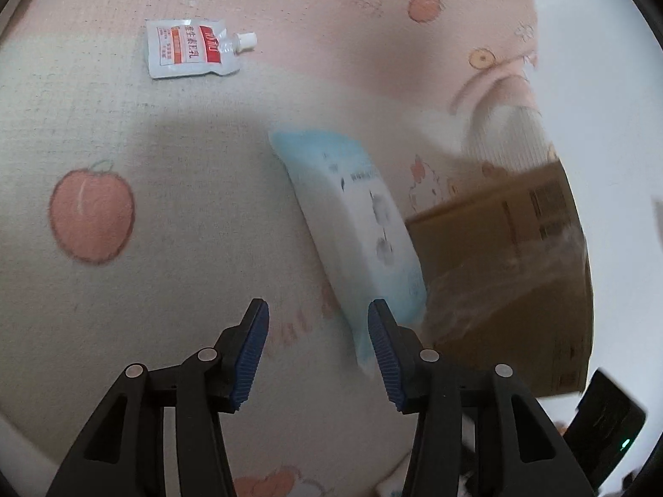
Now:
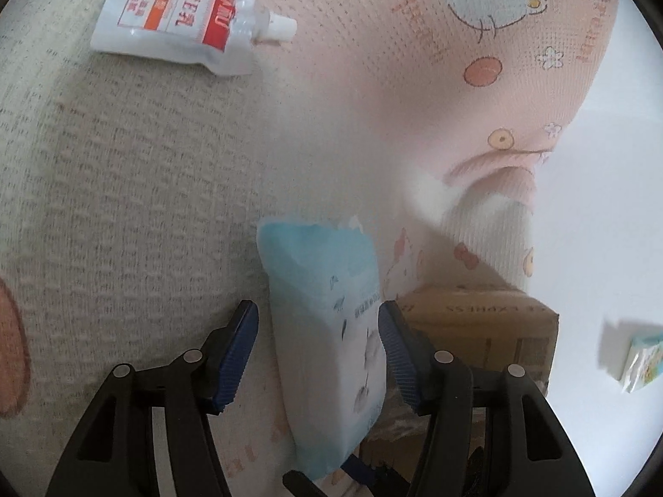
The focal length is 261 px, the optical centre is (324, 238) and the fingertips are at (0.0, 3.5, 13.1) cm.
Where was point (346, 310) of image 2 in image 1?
[342, 173]
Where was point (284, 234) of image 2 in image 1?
[287, 137]
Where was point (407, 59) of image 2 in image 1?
[353, 25]
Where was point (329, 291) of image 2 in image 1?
[324, 161]
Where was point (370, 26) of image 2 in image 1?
[310, 14]
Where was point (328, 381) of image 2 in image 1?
[346, 233]
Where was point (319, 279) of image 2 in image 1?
[314, 154]
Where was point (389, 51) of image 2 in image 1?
[335, 25]
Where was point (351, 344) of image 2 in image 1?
[355, 199]
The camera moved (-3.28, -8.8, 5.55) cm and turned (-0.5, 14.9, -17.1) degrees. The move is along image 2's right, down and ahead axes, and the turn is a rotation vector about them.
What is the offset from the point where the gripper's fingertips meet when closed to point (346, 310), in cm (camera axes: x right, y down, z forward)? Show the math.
In image 1: (342, 173)
Lens distortion: small
Without the rotation = (342, 173) rotated by (0.5, -14.9, 17.1) degrees = (294, 168)
Parallax in y = 168 - 310 = -142 px
Pixels from centre = 168 - 238 = -70 px
Depth = (focal length * move down - pixels from centre * move ahead) / parallax = (261 * (-8.8) - (-70) * 5.55) / (-142) = (-2296.8 - (-388.5)) / (-142) = -1908.3 / (-142) = 13.4 cm
Right of the camera ≈ 1.2 cm
Down from the camera ≈ 3.9 cm
Offset = (right, down, depth) - fingertips = (1.2, 3.9, 13.4) - (0.0, 3.5, 13.1) = (1.2, 0.4, 0.3) cm
Is that point where the fingertips would close? yes
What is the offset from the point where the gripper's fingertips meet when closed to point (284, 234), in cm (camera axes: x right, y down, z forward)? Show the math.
In image 1: (287, 137)
Lens distortion: too large to triangulate
Depth ≈ 11.3 cm
Right of the camera = (x - centre x) * depth / focal length = (284 - 324) * 11.3 / 261 = -1.7 cm
Down from the camera = (y - centre y) * depth / focal length = (234 - 238) * 11.3 / 261 = -0.2 cm
Offset = (right, down, depth) - fingertips = (-1.7, -0.2, 11.3) - (0.0, 3.5, 13.1) = (-1.7, -3.7, -1.8) cm
Is that point where the fingertips would close? no
